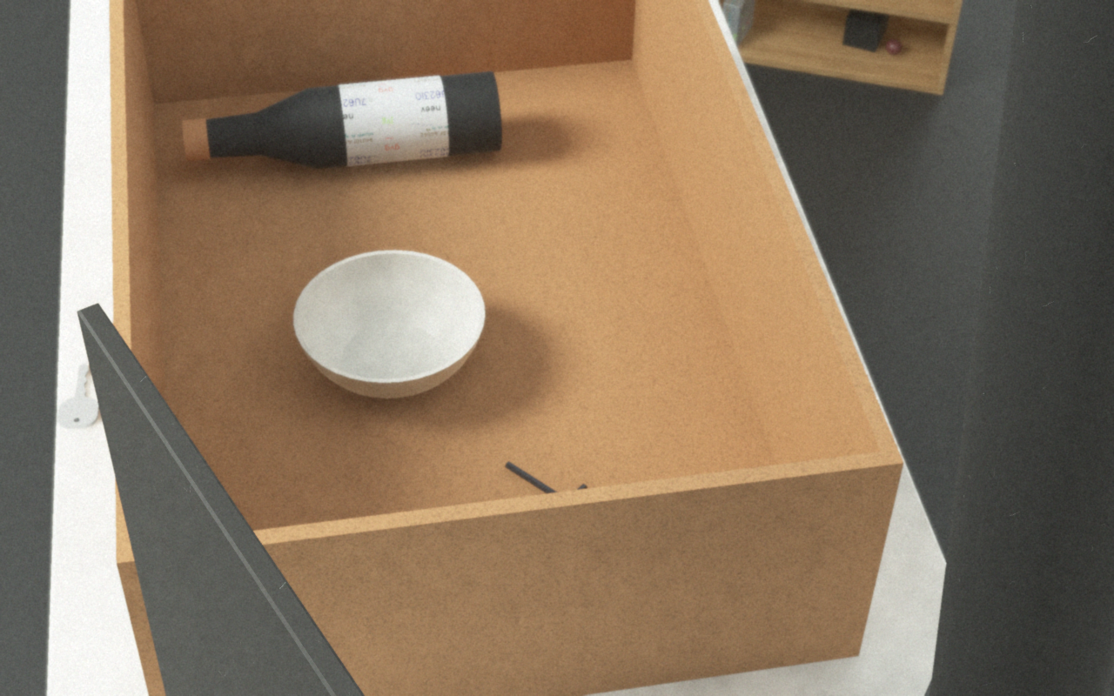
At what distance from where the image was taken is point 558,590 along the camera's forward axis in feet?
3.145

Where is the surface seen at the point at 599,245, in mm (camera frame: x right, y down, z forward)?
(30, -73, 1301)

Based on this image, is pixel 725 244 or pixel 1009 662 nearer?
pixel 1009 662

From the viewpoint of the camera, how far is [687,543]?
3.117 feet

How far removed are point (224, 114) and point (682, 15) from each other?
373mm

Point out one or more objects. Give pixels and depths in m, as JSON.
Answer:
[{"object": "bottle", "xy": [361, 123], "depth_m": 1.318}, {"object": "bowl", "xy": [389, 322], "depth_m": 1.234}]

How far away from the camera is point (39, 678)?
203.0 centimetres

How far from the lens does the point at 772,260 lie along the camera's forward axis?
110.9 cm

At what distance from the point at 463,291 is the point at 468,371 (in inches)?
2.14

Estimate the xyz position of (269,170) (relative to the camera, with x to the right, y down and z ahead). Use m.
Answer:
(-0.215, -0.132, 1.354)

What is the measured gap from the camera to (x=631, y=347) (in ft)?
4.030

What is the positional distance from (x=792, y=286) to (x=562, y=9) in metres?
0.435

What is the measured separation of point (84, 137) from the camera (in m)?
1.383

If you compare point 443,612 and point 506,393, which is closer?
point 443,612

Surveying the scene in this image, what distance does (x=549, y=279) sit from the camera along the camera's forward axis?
1.275m

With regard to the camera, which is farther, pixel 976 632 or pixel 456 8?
pixel 456 8

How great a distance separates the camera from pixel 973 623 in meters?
0.662

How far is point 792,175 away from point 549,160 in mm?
1368
